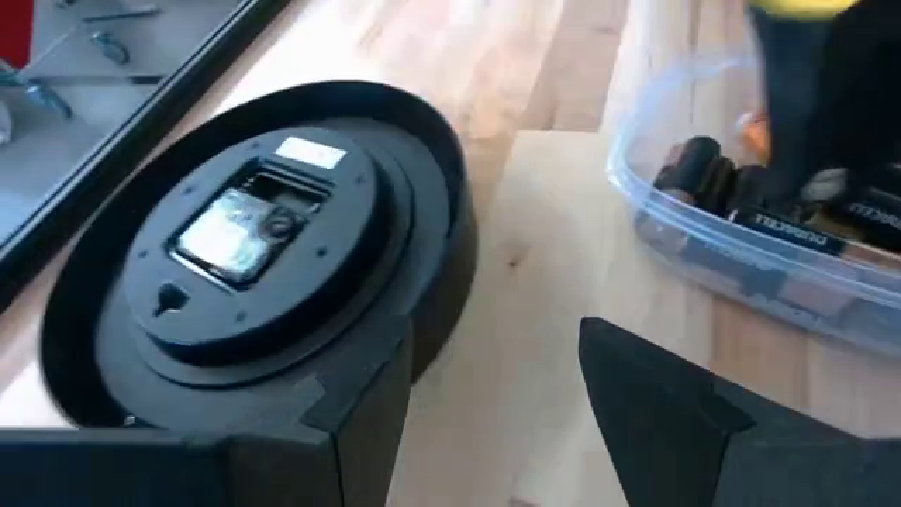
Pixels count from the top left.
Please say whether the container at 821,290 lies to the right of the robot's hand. yes
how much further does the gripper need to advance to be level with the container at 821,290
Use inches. 1.4 inches
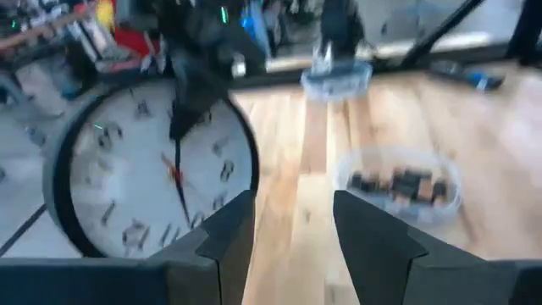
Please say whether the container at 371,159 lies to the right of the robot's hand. yes
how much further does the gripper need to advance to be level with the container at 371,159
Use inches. 12.2 inches
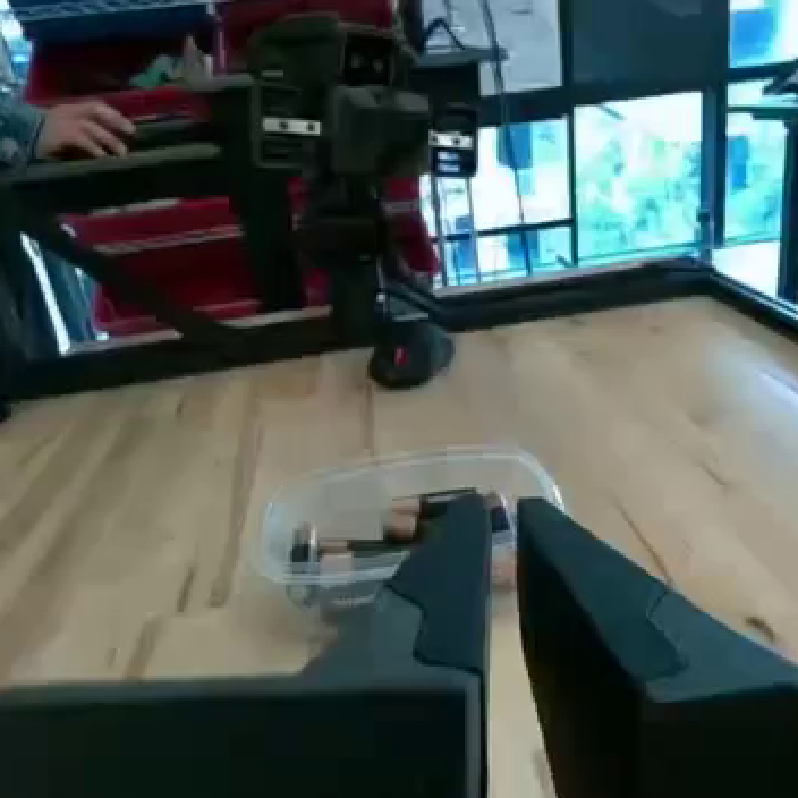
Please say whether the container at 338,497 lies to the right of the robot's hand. no
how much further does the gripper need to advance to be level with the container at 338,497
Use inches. 12.3 inches
